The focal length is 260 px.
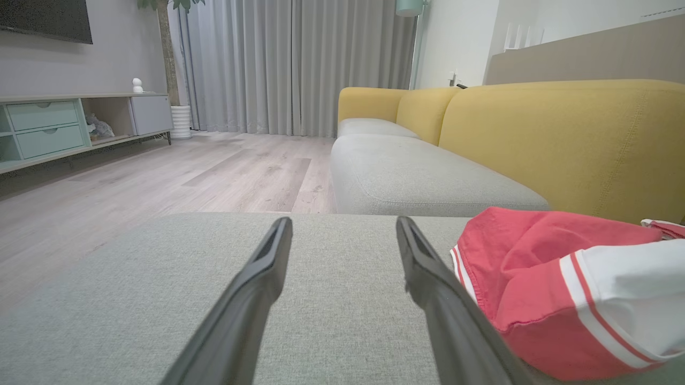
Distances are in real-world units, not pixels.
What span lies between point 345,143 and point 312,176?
0.639 m

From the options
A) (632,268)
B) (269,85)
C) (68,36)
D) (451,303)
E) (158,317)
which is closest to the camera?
(451,303)

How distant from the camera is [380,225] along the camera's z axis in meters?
0.426

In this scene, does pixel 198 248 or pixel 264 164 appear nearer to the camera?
pixel 198 248

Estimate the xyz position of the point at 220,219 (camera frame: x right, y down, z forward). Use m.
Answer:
(-0.199, 0.023, 0.423)

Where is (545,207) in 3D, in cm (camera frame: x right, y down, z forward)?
(57.6, 0.4, 72.8)

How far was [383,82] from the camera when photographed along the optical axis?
3499mm

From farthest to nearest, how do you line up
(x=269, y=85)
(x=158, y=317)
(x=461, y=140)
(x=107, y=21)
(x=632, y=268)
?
1. (x=269, y=85)
2. (x=107, y=21)
3. (x=461, y=140)
4. (x=158, y=317)
5. (x=632, y=268)

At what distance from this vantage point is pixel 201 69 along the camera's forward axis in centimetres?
336.3

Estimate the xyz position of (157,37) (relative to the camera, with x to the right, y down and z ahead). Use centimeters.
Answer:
(-205.5, -187.4, 277.6)

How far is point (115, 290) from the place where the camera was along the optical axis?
0.858 ft

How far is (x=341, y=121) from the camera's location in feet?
9.585

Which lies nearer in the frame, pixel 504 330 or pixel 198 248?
pixel 504 330

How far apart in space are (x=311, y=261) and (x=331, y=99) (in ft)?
11.736

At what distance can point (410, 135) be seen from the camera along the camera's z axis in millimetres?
1877

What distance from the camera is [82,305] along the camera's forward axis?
9.54 inches

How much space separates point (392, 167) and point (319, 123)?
303.6 centimetres

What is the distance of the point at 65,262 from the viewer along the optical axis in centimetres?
84.8

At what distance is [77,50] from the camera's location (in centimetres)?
187.9

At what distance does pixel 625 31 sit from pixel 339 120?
7.825 feet

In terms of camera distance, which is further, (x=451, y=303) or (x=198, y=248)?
(x=198, y=248)

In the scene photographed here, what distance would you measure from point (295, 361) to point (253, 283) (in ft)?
0.526

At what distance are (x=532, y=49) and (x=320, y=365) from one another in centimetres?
174.8
